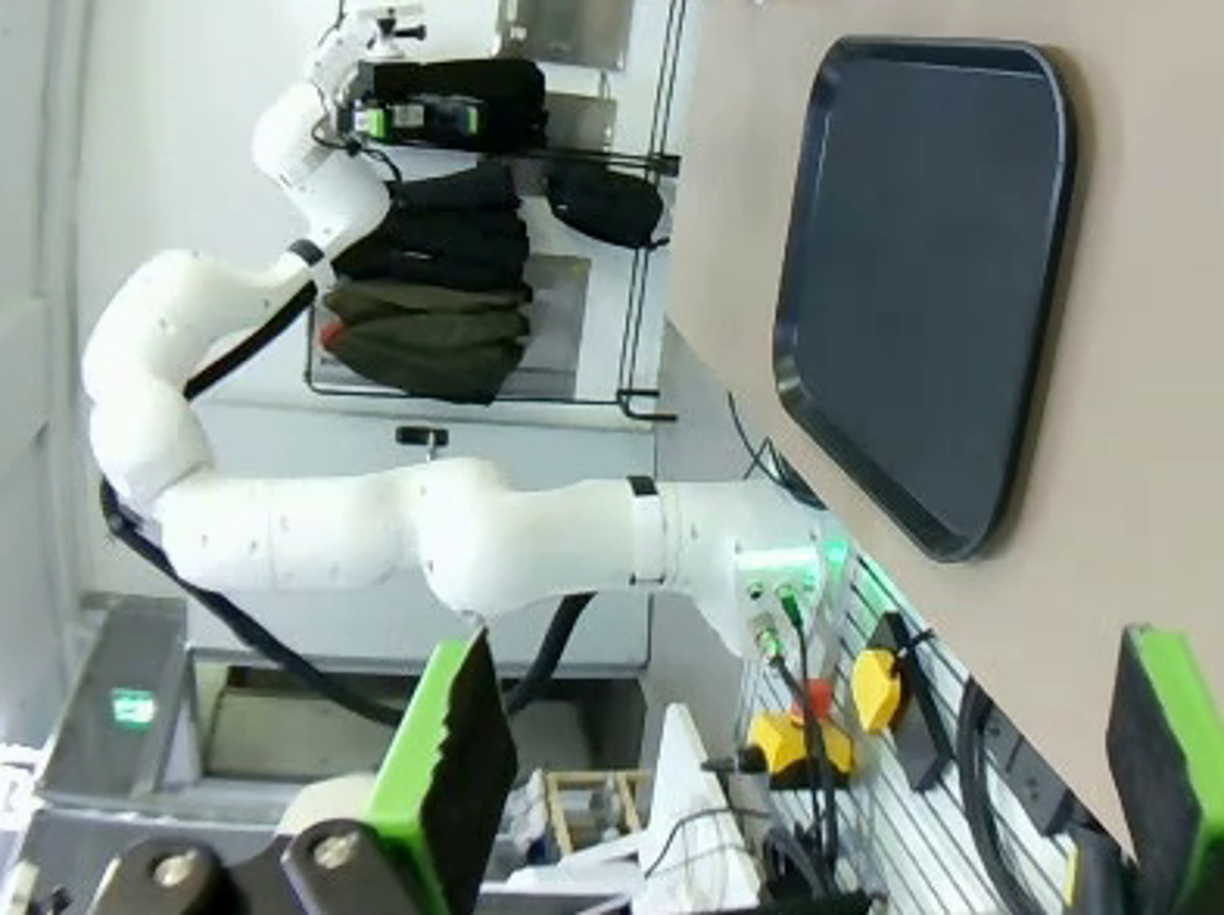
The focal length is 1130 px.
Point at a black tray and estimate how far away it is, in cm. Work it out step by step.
Location: (939, 141)
Edge pixels: (884, 506), (955, 41)
Size in pixels = sqrt((955 - 884)**2 + (506 - 41)**2) = 470 px
Actual size ~ 26.4 cm
Distance = focal length * actual size / size in pixels = 1130 * 26.4 / 470 = 63.5 cm
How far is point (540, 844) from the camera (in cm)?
334.0
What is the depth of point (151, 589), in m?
4.511
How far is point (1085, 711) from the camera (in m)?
0.457
